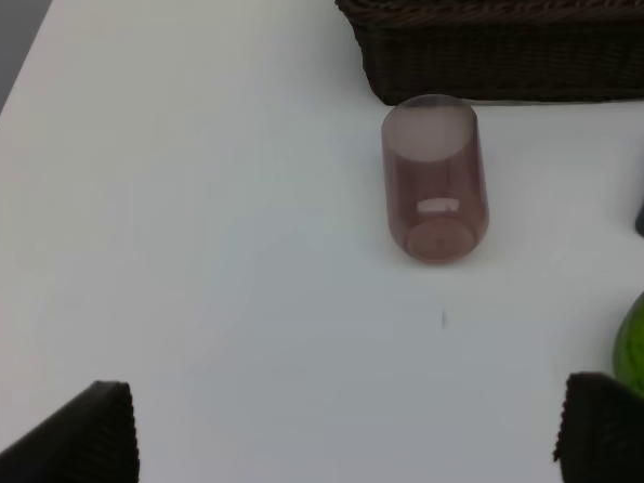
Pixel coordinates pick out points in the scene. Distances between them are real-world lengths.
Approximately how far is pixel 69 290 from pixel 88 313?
23mm

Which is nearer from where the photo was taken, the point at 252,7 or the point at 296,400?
the point at 296,400

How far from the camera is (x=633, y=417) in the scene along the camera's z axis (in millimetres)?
100

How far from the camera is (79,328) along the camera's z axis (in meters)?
0.40

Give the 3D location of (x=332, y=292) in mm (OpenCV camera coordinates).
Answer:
(7, 32, 412)

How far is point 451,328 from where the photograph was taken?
1.293 feet

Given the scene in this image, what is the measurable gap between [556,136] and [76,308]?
35.7 cm

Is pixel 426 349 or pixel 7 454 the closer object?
pixel 7 454

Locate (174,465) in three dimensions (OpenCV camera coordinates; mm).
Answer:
(-77, 118, 350)

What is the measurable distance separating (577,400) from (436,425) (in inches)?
9.98

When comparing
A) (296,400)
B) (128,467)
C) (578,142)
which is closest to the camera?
(128,467)

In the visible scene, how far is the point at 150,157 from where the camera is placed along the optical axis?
490 mm

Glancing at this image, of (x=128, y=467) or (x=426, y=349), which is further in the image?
(x=426, y=349)

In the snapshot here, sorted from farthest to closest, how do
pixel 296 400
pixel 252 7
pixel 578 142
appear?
pixel 252 7 → pixel 578 142 → pixel 296 400

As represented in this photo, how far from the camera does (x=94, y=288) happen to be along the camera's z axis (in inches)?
16.53

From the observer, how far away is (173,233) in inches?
17.53

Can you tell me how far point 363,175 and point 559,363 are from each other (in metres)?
0.18

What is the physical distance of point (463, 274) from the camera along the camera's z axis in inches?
16.43

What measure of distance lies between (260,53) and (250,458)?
348 mm

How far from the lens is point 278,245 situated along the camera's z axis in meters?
0.44

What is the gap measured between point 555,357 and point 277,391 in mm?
161

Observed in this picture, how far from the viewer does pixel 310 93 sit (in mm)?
529

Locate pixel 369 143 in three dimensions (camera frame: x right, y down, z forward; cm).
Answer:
(3.6, -7.4, 49.3)
